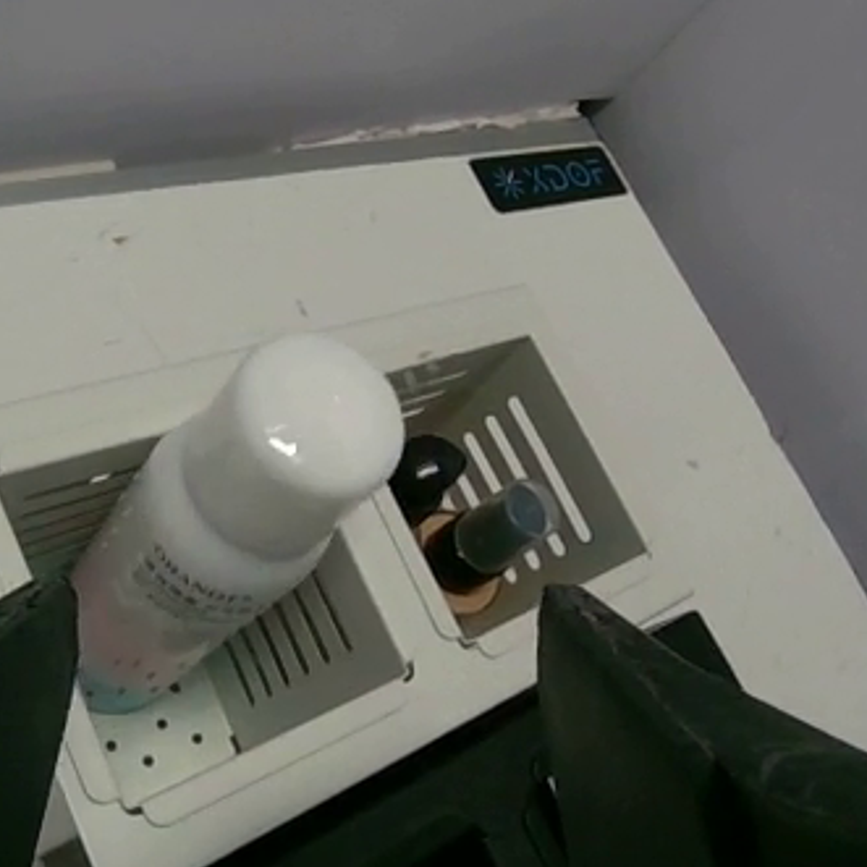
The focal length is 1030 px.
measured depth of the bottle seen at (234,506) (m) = 0.197
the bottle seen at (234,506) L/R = left
